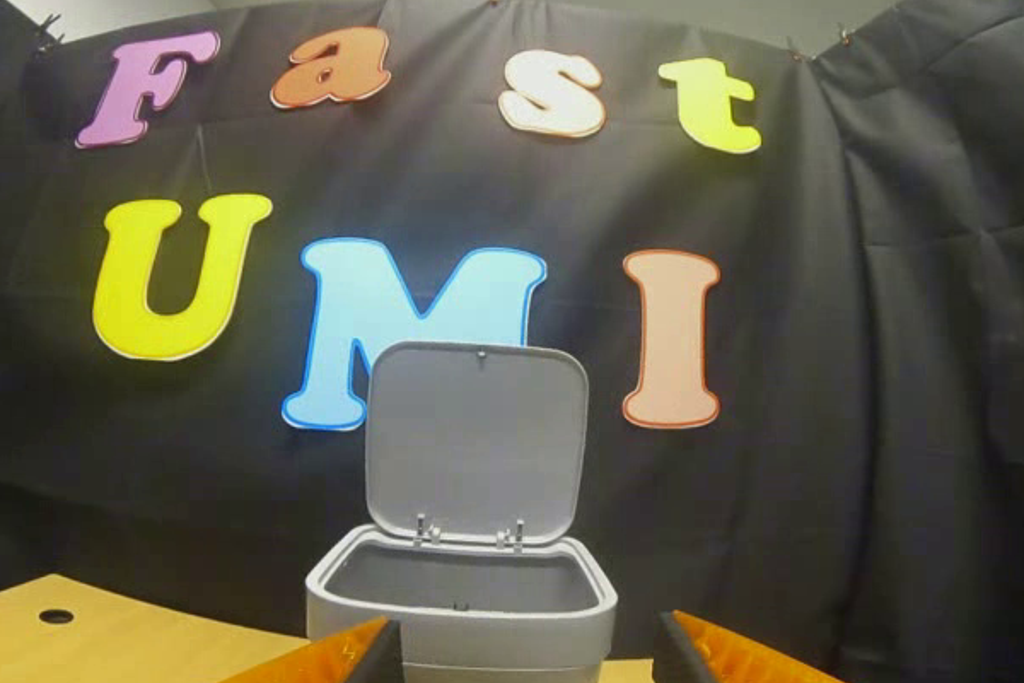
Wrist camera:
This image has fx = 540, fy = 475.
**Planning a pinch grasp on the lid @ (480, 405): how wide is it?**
19.2 centimetres.

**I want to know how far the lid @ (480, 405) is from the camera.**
46.4 centimetres.

